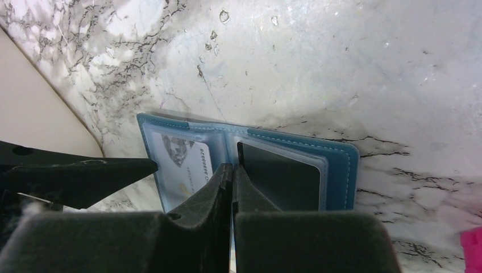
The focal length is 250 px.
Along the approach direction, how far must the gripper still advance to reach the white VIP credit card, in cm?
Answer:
1.2cm
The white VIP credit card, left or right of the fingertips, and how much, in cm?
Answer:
left: 3.3cm
